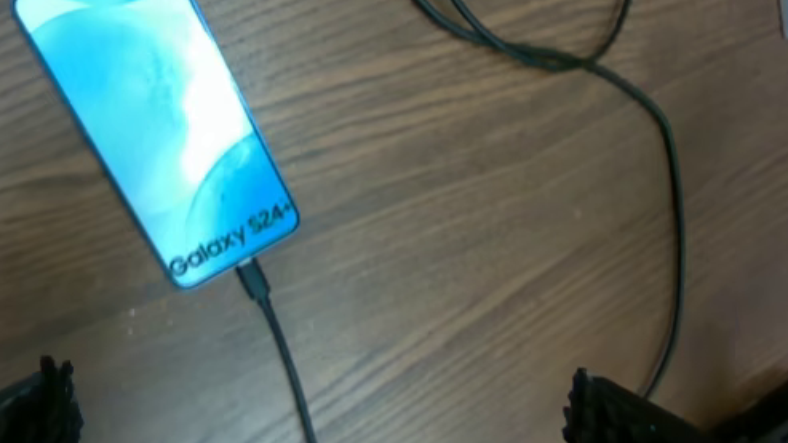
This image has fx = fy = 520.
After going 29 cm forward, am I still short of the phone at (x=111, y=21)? no
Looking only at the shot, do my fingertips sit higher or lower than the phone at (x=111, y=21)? The fingertips are lower in the shot.
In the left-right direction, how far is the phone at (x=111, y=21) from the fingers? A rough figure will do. About 10 cm left.
